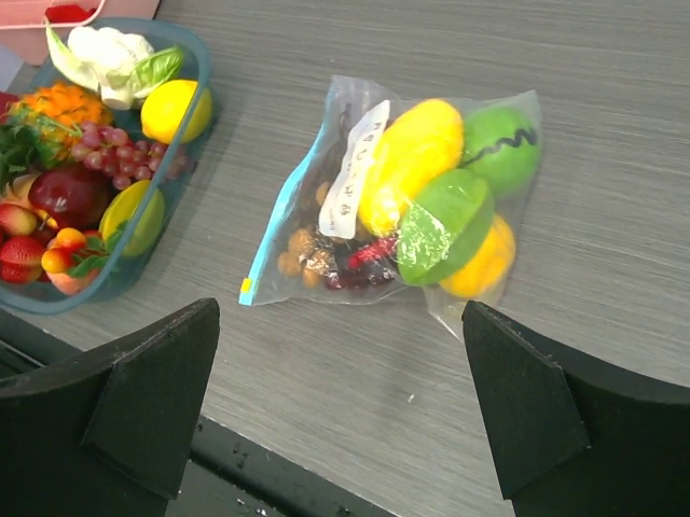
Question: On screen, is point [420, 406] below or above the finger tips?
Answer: In the picture, point [420, 406] is below the finger tips.

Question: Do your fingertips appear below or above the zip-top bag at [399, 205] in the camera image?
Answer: In the camera image, the fingertips are below the zip-top bag at [399, 205].

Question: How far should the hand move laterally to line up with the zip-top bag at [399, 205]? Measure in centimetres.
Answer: Around 4.2 cm right.

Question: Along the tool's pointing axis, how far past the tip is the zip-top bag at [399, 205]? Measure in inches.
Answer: Looks like 6.1 in.

